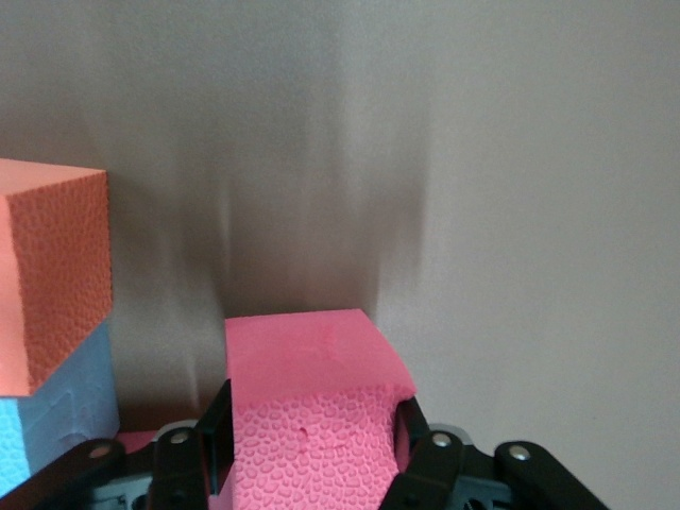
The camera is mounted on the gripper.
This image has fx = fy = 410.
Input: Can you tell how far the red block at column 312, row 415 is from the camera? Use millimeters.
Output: 123 millimeters
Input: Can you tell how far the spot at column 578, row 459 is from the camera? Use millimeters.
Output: 230 millimeters
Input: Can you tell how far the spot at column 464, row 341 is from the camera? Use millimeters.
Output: 198 millimeters
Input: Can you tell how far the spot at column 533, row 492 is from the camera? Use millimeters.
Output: 92 millimeters
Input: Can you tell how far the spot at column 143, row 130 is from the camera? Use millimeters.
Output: 154 millimeters
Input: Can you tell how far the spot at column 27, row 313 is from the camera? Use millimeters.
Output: 113 millimeters
